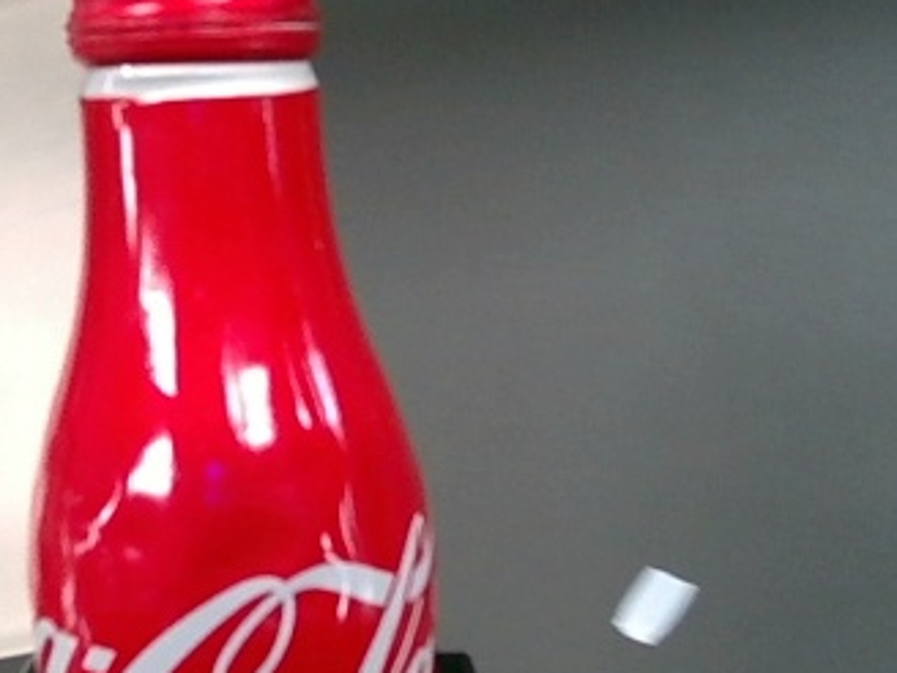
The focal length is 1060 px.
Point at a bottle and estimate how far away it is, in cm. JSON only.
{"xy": [233, 534], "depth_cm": 11.1}
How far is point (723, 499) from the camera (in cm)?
41.6
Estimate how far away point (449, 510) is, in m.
0.42
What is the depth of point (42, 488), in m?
0.12
